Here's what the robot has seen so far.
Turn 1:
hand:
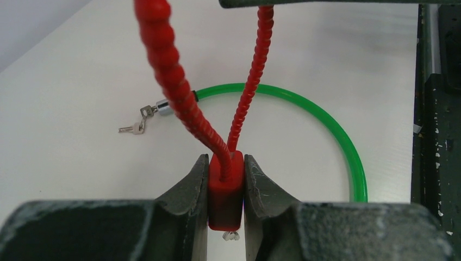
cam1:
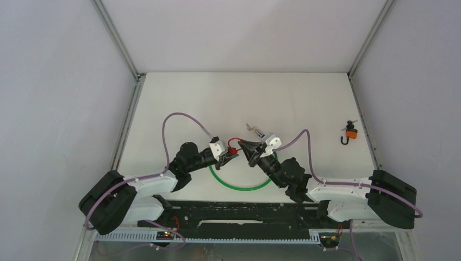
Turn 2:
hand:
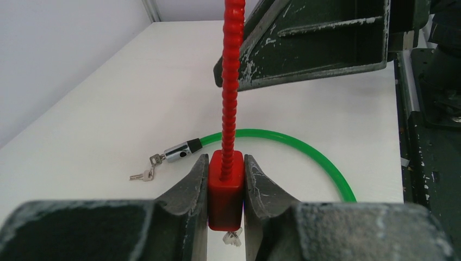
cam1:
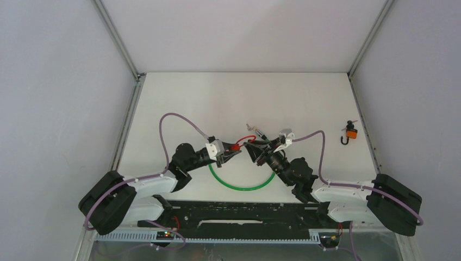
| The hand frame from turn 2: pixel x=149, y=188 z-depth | 345 mm. |
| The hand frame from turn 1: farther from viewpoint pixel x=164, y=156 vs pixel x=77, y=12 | Pixel x=77, y=12. |
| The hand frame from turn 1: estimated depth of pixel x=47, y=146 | 336 mm. |
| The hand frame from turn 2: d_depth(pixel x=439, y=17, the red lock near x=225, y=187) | 186 mm. |
